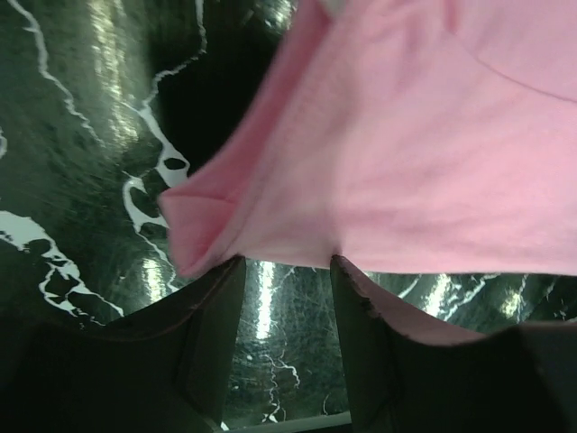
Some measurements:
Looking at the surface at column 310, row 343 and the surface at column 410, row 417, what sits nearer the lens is the surface at column 410, row 417.
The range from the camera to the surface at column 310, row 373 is 21 cm.
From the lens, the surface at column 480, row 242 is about 17 cm away.
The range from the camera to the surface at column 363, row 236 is 15 cm.
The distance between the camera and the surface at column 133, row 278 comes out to 15 cm.
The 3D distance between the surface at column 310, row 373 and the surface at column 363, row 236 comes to 11 cm.
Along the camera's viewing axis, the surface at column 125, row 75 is 10 cm out.
